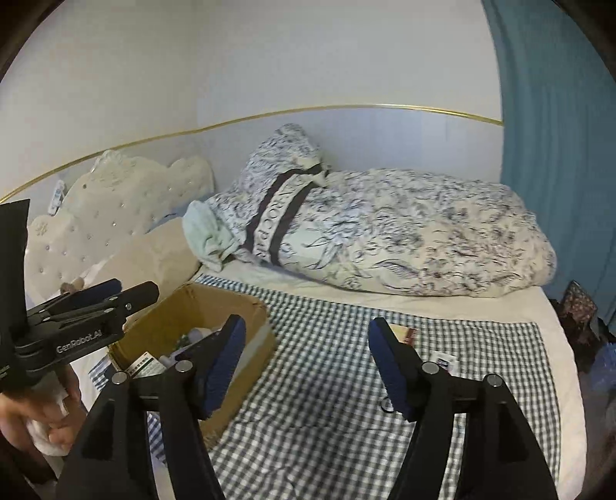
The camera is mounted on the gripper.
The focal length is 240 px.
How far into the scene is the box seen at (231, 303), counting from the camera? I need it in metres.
0.470 metres.
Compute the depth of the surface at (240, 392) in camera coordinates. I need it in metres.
0.357 metres.
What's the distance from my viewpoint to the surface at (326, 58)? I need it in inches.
39.4 inches.
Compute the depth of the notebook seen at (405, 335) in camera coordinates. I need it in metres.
0.468 metres.
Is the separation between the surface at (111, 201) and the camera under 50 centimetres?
No.
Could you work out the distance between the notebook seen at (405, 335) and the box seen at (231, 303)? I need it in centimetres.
38.0 centimetres.
